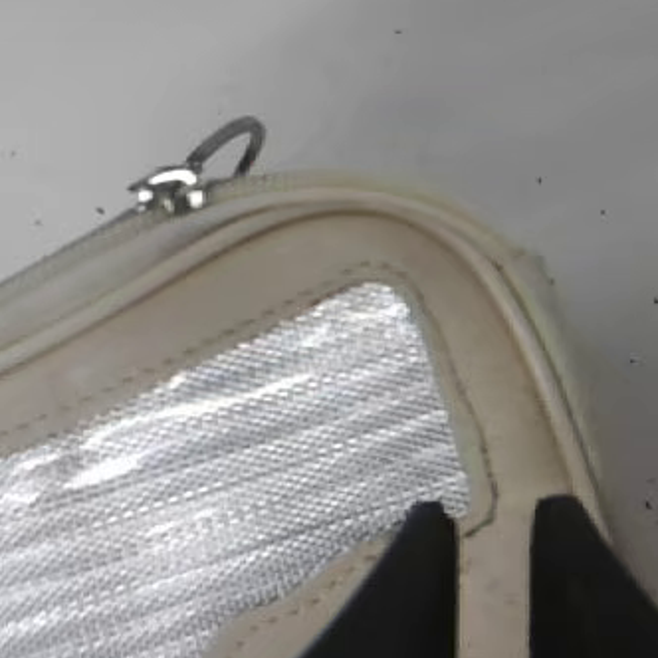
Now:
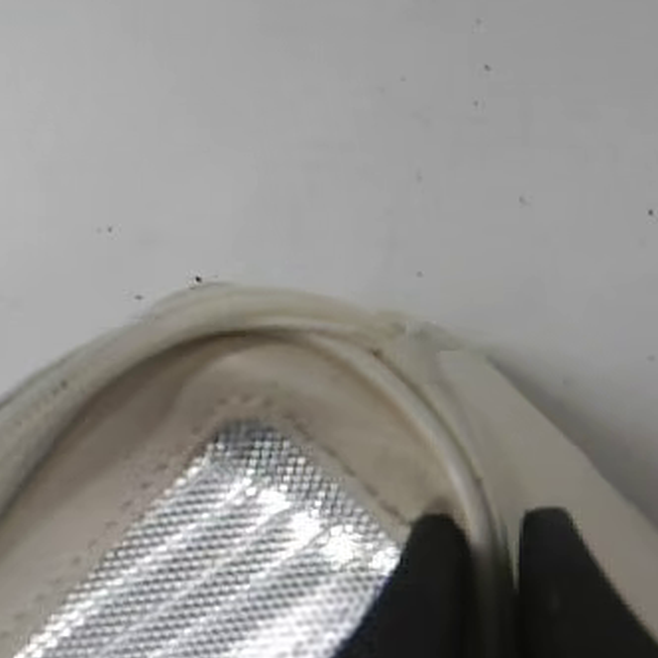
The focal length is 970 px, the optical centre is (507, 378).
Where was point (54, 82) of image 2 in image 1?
[8, 5]
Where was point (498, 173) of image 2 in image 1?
[451, 141]
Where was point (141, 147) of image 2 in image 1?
[95, 80]
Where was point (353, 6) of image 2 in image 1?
out of view
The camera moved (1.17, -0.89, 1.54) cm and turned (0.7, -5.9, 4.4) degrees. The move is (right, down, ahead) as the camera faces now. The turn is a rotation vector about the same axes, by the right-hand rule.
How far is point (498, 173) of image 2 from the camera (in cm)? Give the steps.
Match in image 1: (451, 141)
Lens distortion: small
Without the rotation = (451, 141) rotated by (-0.7, 5.9, -4.4) degrees = (533, 155)
Parallax in x = 533 - 498 = 35 px
Pixels from centre = 533 - 507 = 26 px
Depth = (focal length × move right - pixels from centre × move ahead) / parallax = (970 × 1.17 - 26 × 1.54) / 35 = (1134.9 - 40.04) / 35 = 1094.86 / 35 = 31.3 cm
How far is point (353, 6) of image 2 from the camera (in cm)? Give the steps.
Match in image 1: out of view, so can't triangulate
Depth by eye ≈ 31.6 cm
